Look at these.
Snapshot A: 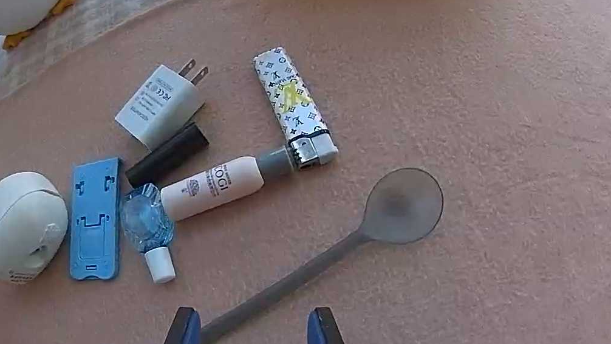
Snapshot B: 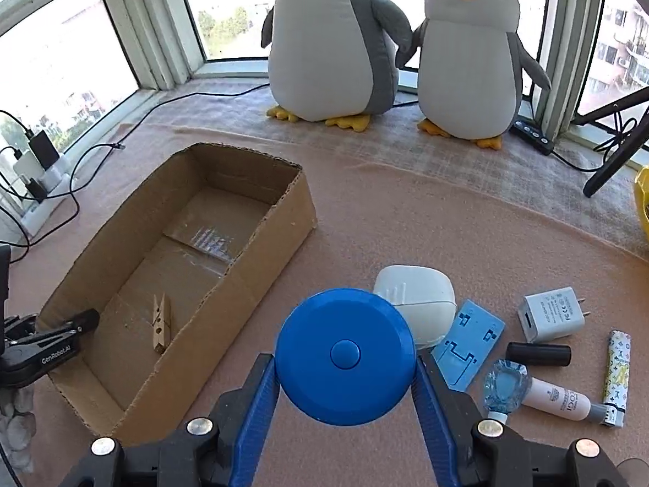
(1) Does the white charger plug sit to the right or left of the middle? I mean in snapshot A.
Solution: left
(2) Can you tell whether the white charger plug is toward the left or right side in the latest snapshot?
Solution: right
